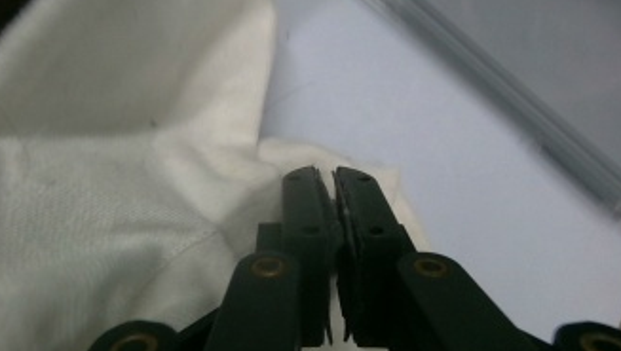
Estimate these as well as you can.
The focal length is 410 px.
what is distance of pixel x=23, y=232 to the camera
[cm]
Answer:
8.1 centimeters
Can you estimate how far pixel x=361, y=48 is from pixel x=147, y=228? [cm]
Answer:
11.6 centimeters
Is pixel x=361, y=48 nearer the camera than pixel x=371, y=300, or is it the reverse?
Answer:
pixel x=371, y=300
Measure pixel x=23, y=232 to pixel x=371, y=300, straight line. [cm]
Answer:
7.2 centimeters
Where along the depth axis is pixel x=587, y=74, counting from the camera? [cm]
Answer:
20.8 centimeters
How far is pixel x=147, y=228 from where the picture was taken? [cm]
Answer:
9.1 centimeters
With pixel x=114, y=270 as zero, what's the depth of pixel x=523, y=160? [cm]
Answer:
8.5 centimeters
